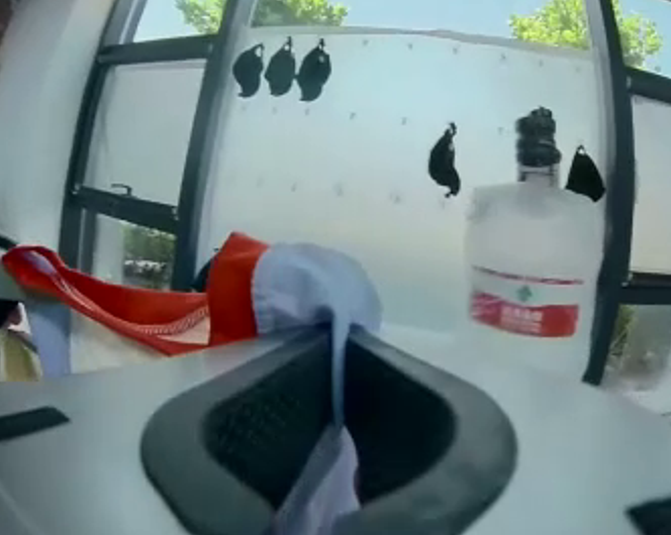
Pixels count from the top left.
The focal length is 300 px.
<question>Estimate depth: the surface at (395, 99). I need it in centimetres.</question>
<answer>103.7</answer>
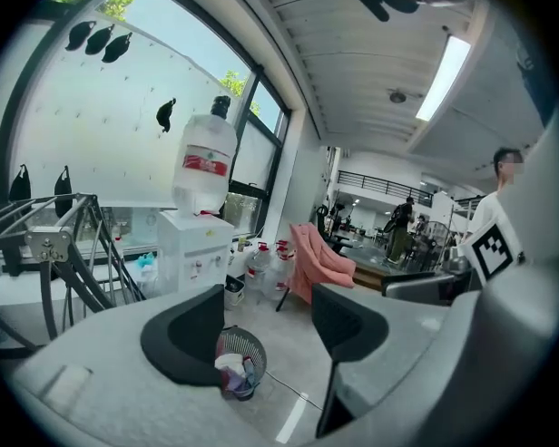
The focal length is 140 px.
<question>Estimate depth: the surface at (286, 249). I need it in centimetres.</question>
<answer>154.7</answer>
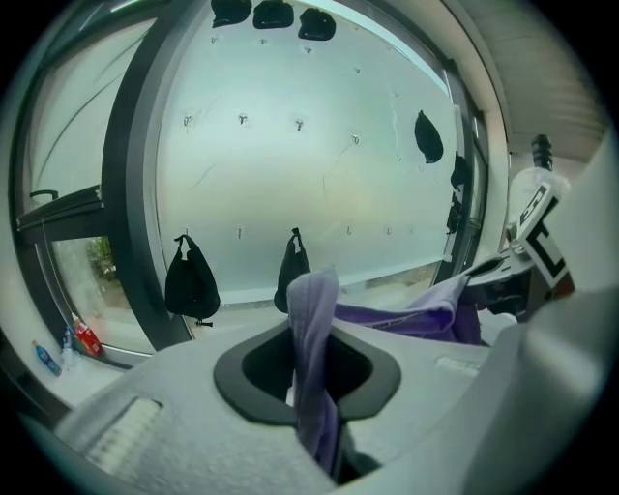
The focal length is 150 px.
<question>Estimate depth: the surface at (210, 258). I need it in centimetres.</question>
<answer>36.7</answer>
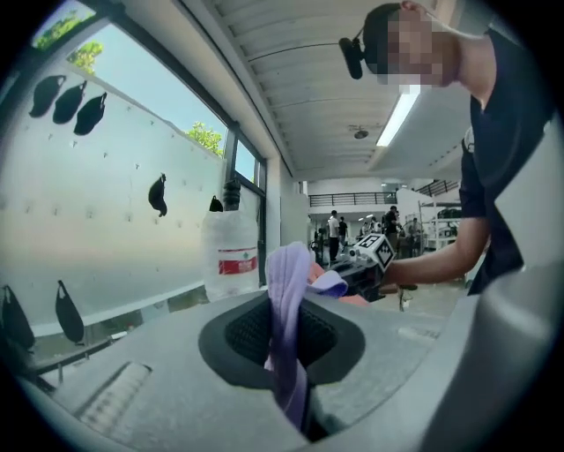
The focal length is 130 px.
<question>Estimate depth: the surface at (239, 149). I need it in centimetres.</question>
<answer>163.8</answer>
